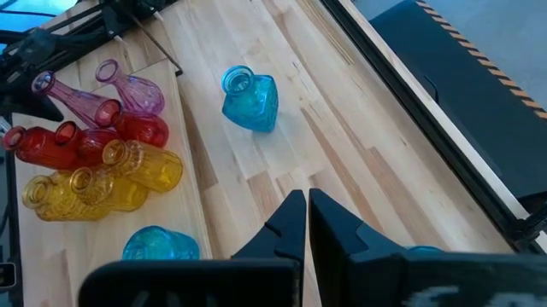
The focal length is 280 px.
<question>Which word wrongly describes where the square cyan vase near <251, 102> is relative to the pink vase near <141, 95>, left or right?</question>
<answer>left</answer>
<question>Suppose a calibration error shifted a marker from the square cyan vase near <251, 102> to the pink vase near <141, 95>. In which direction is the shift, left or right?</question>
<answer>left</answer>
<question>Does dragging the yellow vase near <143, 162> leftward take it away from the middle of the image?</question>
<answer>yes</answer>
<question>Would a person facing the camera need to reach to their left to get the yellow vase near <143, 162>?</question>
<answer>no</answer>
